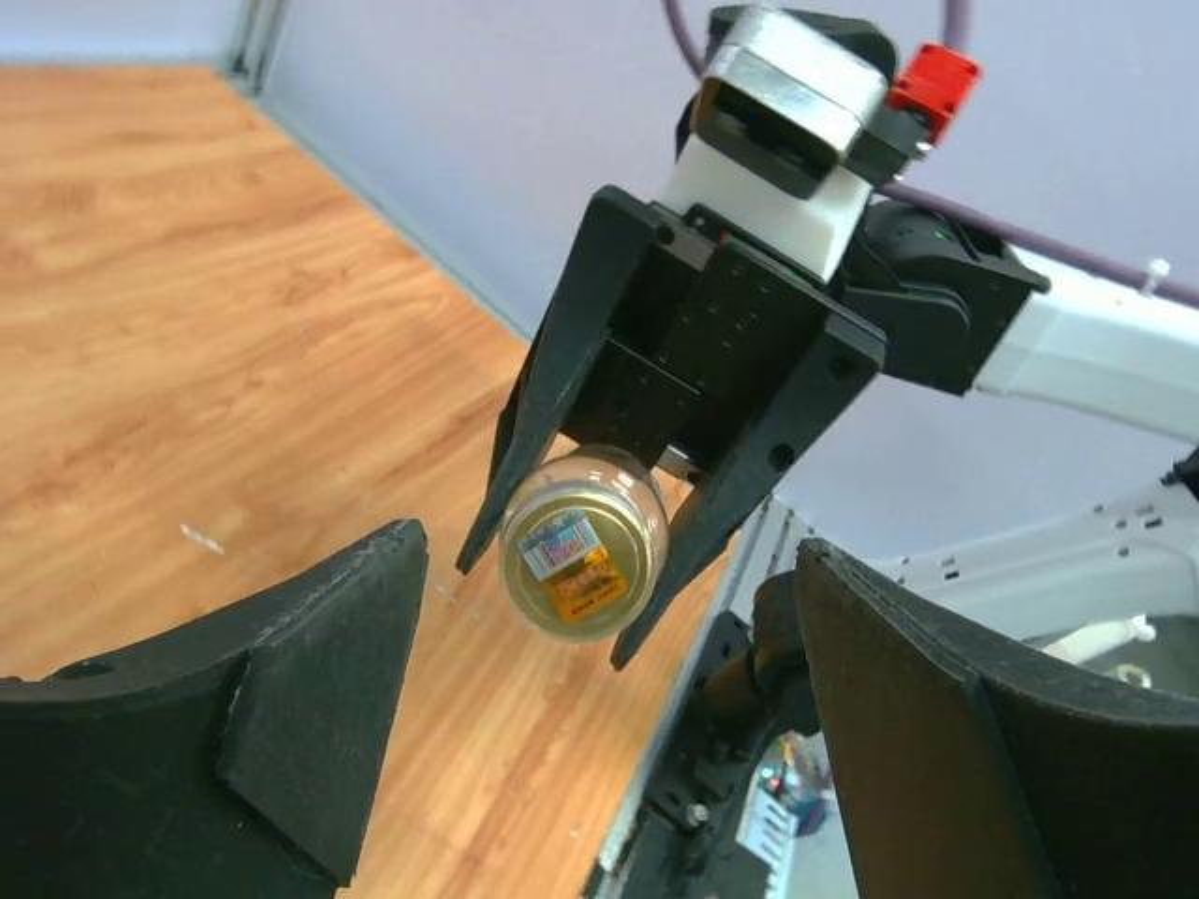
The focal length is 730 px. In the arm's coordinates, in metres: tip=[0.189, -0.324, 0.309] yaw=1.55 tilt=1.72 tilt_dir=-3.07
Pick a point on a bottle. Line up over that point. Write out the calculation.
Bottle: pixel (585, 525)
Going straight down, the gripper lands: below the image
Gap right in the image ≈ 0.004 m
Gap up in the image ≈ 0.025 m
Image right, in the arm's axes = (cos(yaw), sin(yaw)) = (cos(1.55), sin(1.55)) = (0.021, 1.000)
Image up, in the arm's axes = (-sin(yaw), cos(yaw)) = (-1.000, 0.021)
Move = gap right * image right + gap up * image up = 0.004 * (0.021, 1.000) + 0.025 * (-1.000, 0.021) = (-0.025, 0.005) m
New position = tip + move = (0.189, -0.324) + (-0.025, 0.005) = (0.164, -0.319) m
Length of the move = sqrt((-0.025)^2 + 0.005^2) = 0.025 m
Already lined up (within 0.02 m)? 0.025 >= 0.02, so no
